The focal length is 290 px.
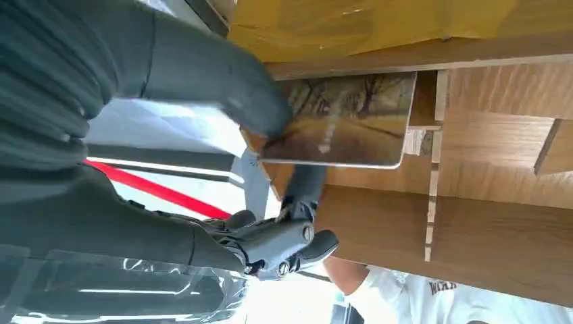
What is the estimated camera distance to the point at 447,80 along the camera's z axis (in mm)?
108

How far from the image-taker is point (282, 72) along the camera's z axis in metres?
0.13

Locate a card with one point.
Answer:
(344, 121)

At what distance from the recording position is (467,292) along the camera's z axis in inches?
25.02

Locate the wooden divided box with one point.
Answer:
(499, 87)

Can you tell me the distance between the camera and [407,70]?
4.23 inches

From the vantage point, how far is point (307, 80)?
0.13 metres

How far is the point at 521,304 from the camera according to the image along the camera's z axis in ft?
1.86

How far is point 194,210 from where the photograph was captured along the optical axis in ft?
3.25
